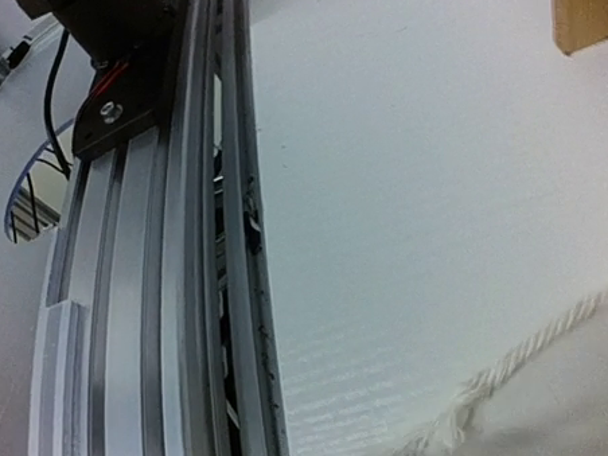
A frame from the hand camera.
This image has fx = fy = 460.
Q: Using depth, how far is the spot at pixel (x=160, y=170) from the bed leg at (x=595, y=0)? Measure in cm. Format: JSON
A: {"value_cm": 21.6}
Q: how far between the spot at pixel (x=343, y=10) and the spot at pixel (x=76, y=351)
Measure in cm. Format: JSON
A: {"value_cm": 23.3}
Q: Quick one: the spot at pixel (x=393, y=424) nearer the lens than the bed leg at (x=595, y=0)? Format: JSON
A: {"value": true}
